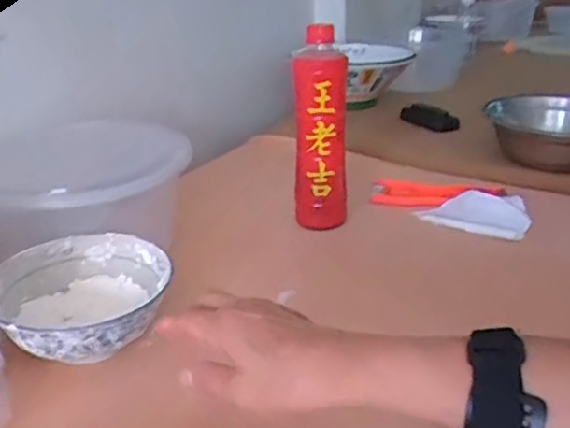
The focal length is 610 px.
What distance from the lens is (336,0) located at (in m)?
1.341

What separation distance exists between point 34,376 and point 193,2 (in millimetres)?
911

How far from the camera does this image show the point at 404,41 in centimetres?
134.3

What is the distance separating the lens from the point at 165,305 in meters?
1.022

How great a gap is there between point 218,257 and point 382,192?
317 mm

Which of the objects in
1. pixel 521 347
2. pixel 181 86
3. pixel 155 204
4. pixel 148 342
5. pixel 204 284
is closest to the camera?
pixel 521 347

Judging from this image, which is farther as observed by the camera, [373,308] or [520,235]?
[373,308]

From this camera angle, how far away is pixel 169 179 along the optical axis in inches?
26.90

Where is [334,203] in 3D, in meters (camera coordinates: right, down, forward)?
(0.057, -0.013, 0.706)

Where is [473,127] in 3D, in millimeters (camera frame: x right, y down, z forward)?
(280, -128, 901)

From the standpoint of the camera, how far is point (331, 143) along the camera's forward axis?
68.5 cm

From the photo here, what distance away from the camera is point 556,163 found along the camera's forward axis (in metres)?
0.833

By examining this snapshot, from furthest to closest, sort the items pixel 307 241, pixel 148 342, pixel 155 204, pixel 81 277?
pixel 307 241, pixel 155 204, pixel 81 277, pixel 148 342

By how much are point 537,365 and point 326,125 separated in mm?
419

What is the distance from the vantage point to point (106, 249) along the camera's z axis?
567mm

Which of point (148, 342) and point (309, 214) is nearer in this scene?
point (148, 342)

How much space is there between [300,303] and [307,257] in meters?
0.080

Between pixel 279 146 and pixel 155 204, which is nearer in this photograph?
pixel 155 204

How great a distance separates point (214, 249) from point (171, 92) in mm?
523

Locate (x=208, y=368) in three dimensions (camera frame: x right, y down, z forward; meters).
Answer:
(-0.047, 0.095, 0.374)

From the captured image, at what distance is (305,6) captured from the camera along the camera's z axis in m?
1.353

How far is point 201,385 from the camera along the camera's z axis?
0.374 meters

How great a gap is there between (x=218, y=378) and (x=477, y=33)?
44.61 inches
